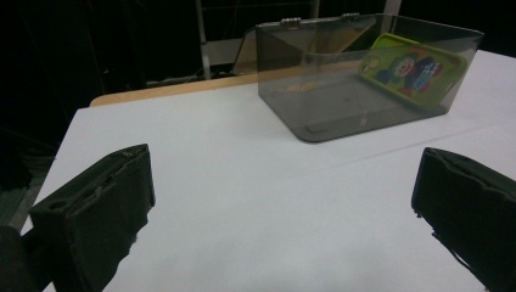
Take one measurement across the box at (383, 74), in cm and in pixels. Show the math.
Real span ≈ 25.7 cm
Edge pixels: (258, 83), (467, 69)
Span in the image = √((467 - 258)² + (83 - 69)²) = 209 px
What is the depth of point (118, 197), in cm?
7.0
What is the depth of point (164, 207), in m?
0.222
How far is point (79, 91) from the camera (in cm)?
121.3
